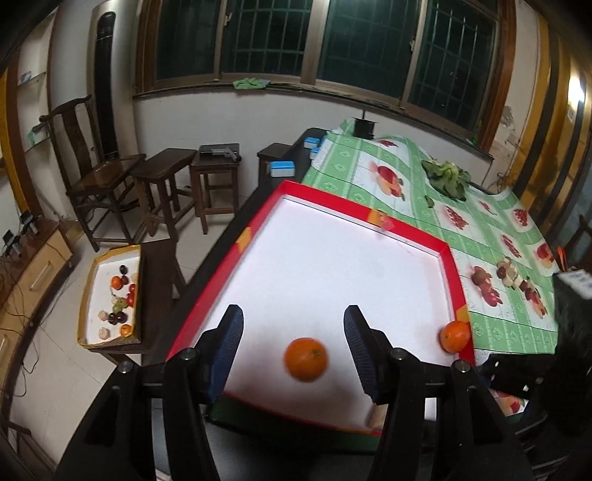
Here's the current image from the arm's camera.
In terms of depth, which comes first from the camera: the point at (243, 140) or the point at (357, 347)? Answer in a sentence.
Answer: The closer one is the point at (357, 347).
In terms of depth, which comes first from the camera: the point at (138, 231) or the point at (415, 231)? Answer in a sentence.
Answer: The closer one is the point at (415, 231).
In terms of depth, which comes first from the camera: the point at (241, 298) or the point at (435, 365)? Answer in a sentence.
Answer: The closer one is the point at (435, 365).
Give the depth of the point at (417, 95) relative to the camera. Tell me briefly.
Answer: 1.11 metres or so.
